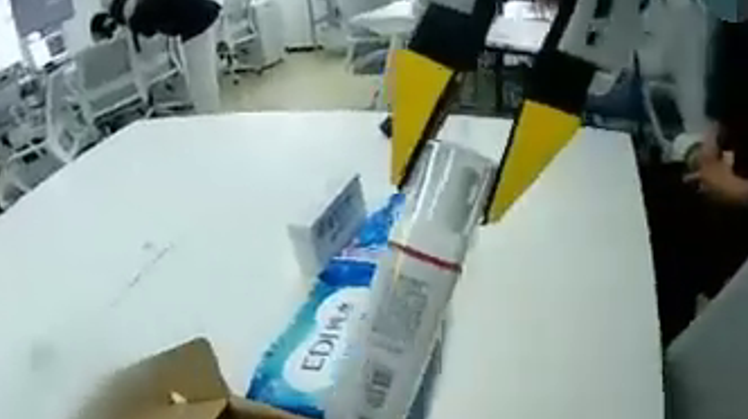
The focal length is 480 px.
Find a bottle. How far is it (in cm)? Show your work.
Location: (406, 296)
Opposite edges: (370, 286), (444, 314)
Apparent size = sqrt((444 - 370)**2 + (314 - 286)**2) = 79 px
Real size ~ 2.7 cm
Depth = focal length * real size / apparent size = 480 * 2.7 / 79 = 16.4 cm
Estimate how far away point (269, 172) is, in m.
0.694
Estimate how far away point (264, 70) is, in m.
4.184
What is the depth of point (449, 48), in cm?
16.1
